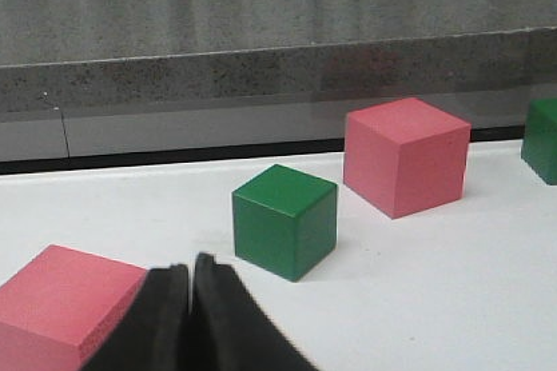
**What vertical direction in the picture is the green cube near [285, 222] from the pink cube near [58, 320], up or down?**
up

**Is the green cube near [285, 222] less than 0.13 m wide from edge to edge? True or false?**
True.

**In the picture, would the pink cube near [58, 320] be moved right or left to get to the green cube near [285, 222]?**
right

